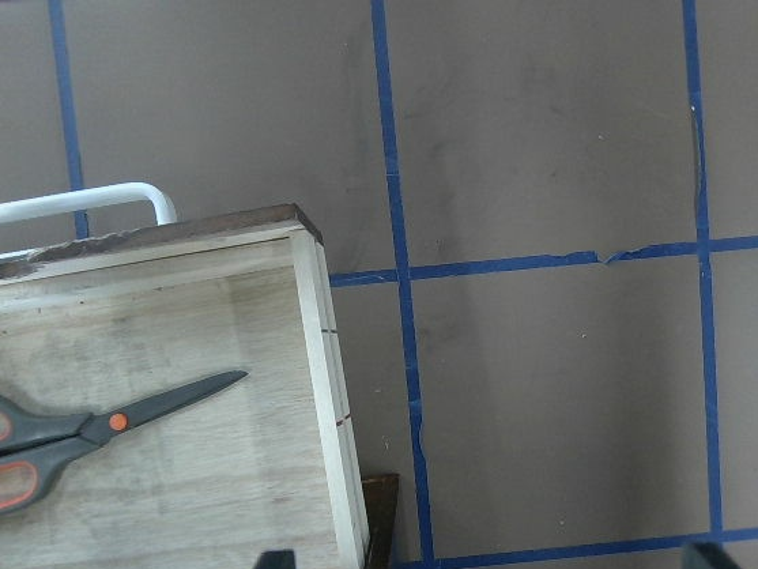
[INFO] the scissors distance along gripper axis (m): 0.216
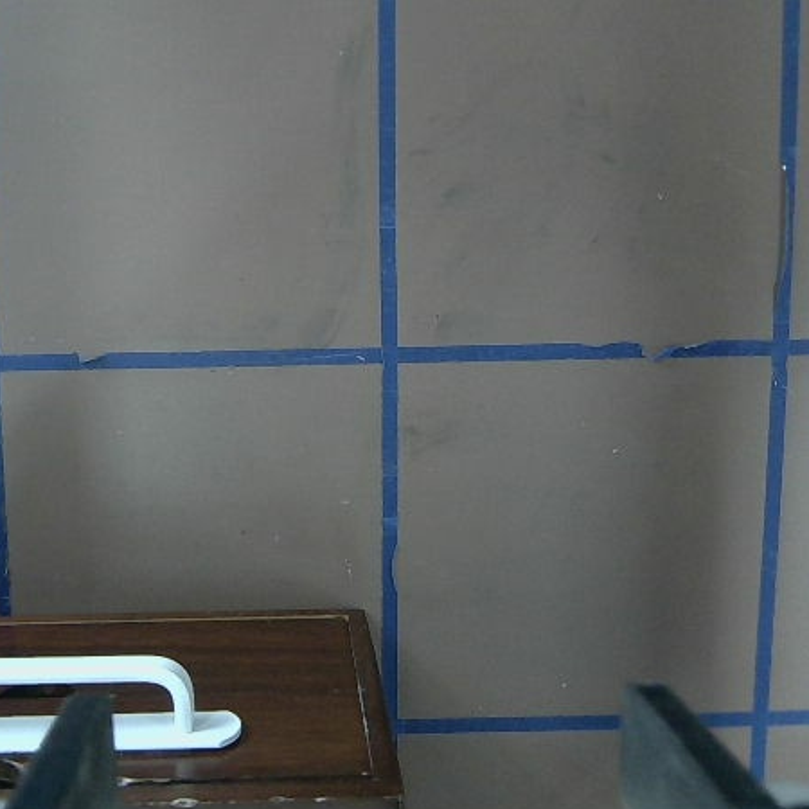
[INFO] the drawer box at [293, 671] distance along gripper axis (m): 0.270
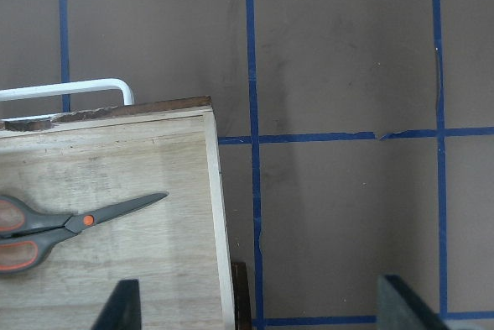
[INFO] the scissors distance along gripper axis (m): 0.224
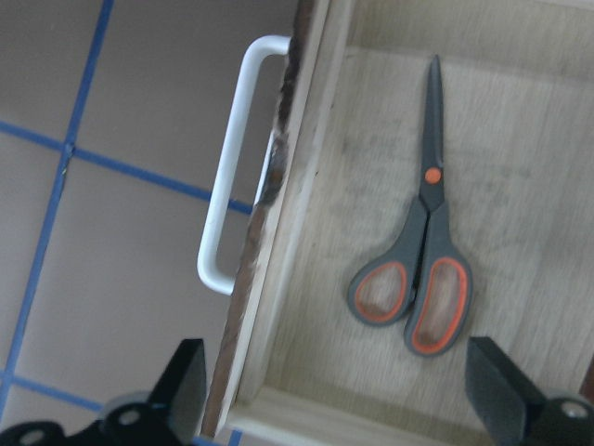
[INFO] the drawer box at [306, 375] distance along gripper axis (m): 0.133
